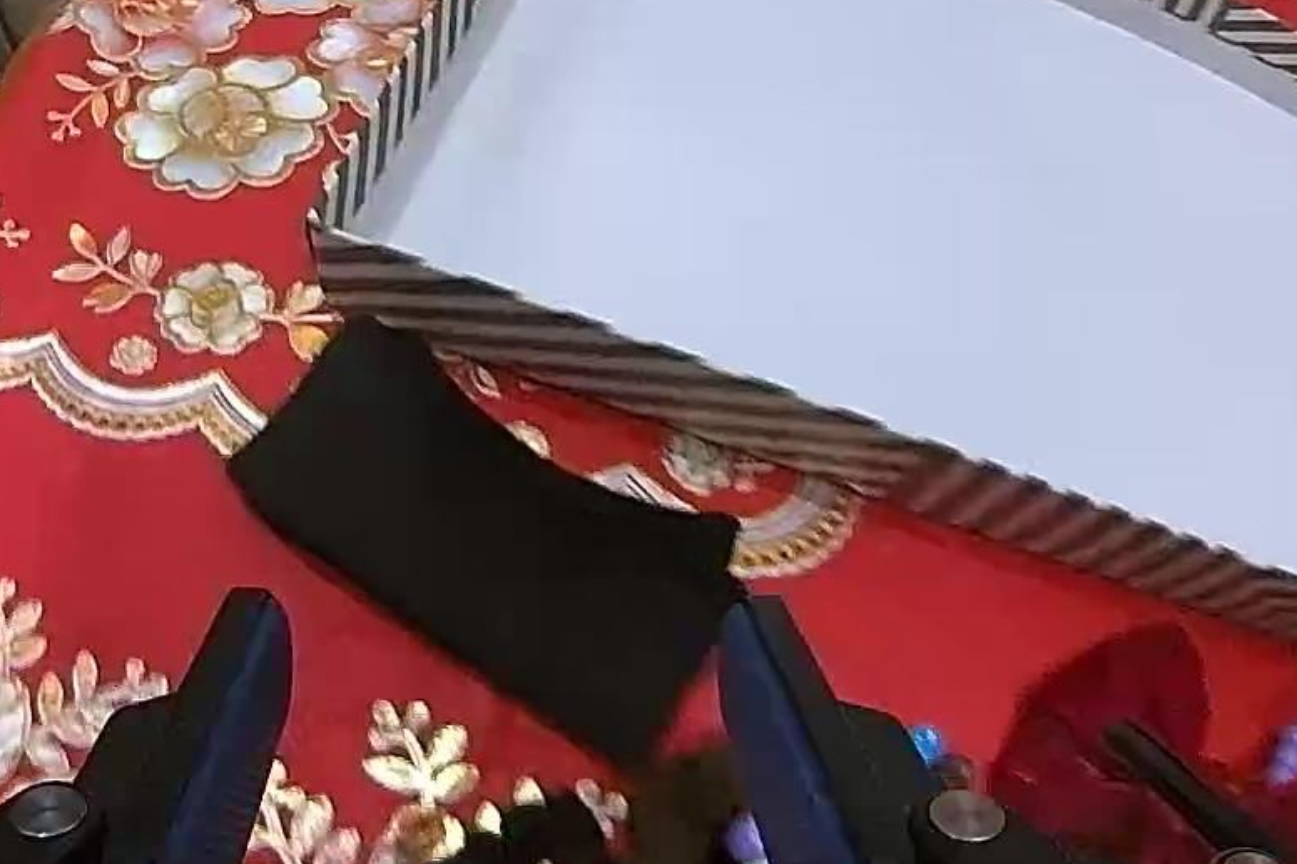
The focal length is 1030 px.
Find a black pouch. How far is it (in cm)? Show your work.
Position in the image: (498, 528)
Opposite edges: (423, 642), (534, 450)
Span in pixels = sqrt((534 - 423)**2 + (642 - 450)**2) = 222 px
Physical span ~ 4.6 cm
Distance from the camera = focal length * physical span / span in pixels = 1030 * 4.6 / 222 = 21.3 cm
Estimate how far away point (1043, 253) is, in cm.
27.1
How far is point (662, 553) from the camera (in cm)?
20.8
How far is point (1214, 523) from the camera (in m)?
0.231
